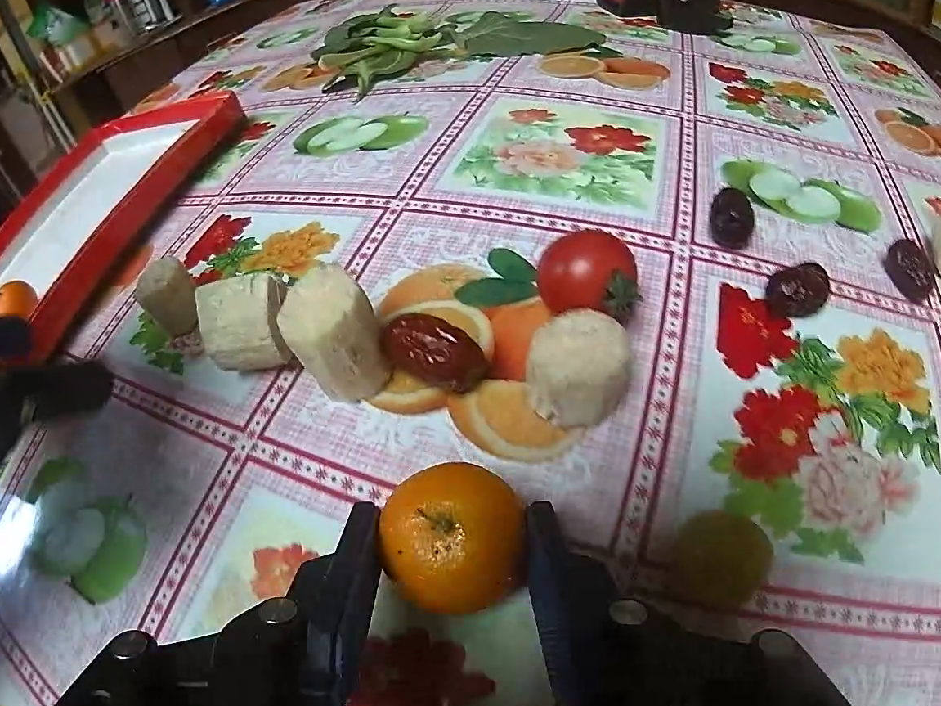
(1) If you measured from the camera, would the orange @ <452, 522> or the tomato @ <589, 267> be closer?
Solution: the orange
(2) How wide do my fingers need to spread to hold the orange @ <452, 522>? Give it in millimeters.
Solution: I'd say 32 millimeters.
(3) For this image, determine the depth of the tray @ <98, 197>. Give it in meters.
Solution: The tray @ <98, 197> sits about 0.307 meters away.
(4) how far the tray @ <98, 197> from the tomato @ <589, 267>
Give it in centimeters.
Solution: Close to 37.6 centimeters.
